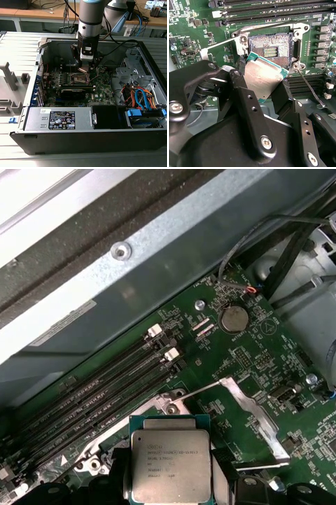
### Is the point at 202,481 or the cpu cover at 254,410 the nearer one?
point at 202,481

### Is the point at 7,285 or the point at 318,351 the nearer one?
point at 7,285

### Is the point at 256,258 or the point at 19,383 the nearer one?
point at 19,383

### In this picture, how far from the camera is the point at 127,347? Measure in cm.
21.0

